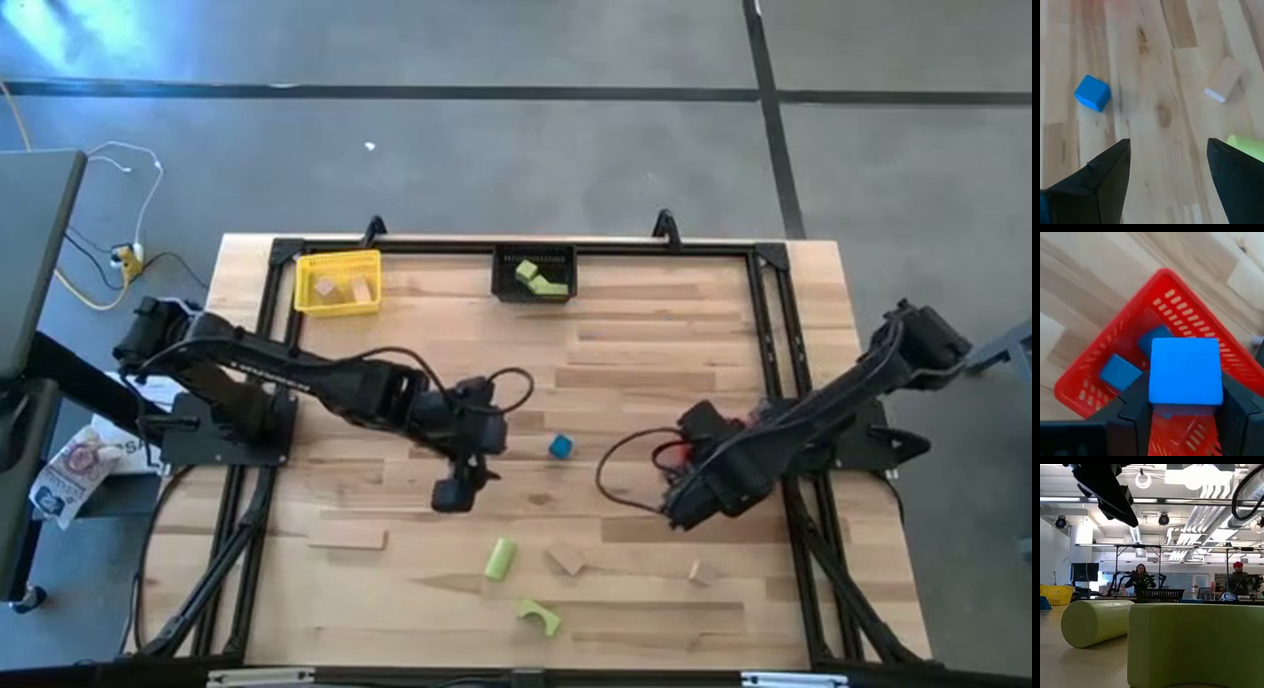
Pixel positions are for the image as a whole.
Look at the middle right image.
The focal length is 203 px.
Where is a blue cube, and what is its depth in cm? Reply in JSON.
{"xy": [1184, 370], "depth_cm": 8.1}
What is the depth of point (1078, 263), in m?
0.175
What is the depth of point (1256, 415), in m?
0.061
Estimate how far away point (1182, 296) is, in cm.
15.4
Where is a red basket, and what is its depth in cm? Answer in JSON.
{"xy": [1092, 378], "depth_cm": 17.9}
